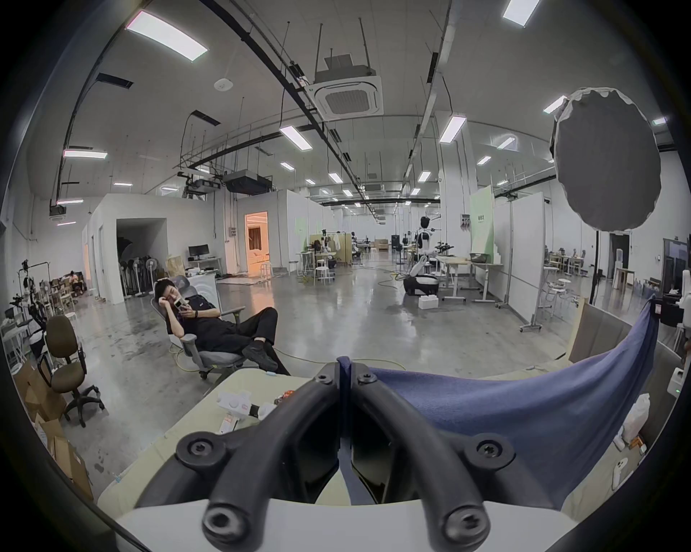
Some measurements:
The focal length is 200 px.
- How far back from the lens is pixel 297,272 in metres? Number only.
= 6.65
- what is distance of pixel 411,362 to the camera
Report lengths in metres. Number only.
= 1.78
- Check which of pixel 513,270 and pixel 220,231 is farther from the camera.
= pixel 220,231
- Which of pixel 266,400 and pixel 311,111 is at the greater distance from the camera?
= pixel 311,111
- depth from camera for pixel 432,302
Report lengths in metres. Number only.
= 3.11
